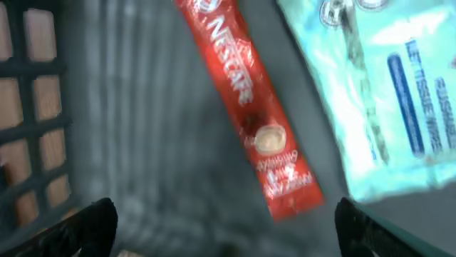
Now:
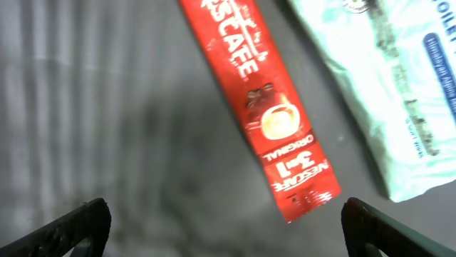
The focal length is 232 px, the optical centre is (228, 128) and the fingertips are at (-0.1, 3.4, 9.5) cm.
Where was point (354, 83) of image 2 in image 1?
[329, 89]
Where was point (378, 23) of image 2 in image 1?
[349, 38]
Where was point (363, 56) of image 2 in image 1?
[336, 65]
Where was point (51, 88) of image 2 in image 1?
[116, 95]
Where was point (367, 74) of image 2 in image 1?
[339, 81]
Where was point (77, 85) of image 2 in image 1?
[133, 92]
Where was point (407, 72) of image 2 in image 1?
[371, 86]
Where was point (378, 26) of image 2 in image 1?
[350, 41]
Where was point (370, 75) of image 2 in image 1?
[342, 82]
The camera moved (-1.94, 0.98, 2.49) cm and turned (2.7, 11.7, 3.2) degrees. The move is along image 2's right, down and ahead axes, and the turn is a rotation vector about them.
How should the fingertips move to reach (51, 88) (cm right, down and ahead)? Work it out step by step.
In image 1: (116, 95)
Lens distortion: small
Corrected for the turn = (116, 95) rotated by (-2.7, -11.7, -3.2) degrees = (49, 111)
Parallax in y = 111 - 88 = 23 px
Pixels from centre = 111 - 128 = -17 px
Depth = (focal length × move down - pixels from centre × move ahead) / parallax = (232 × 0.98 - (-17) × 2.49) / 23 = (227.36 - (-42.33)) / 23 = 269.69 / 23 = 11.7 cm
Right of the camera ≈ -9.1 cm
Down from the camera ≈ -2.1 cm
Offset = (right, down, depth) - fingertips = (-9.1, -2.1, 11.7) - (-0.1, 3.4, 9.5) = (-9.0, -5.5, 2.2) cm
Would the fingertips close on that exact spot? no
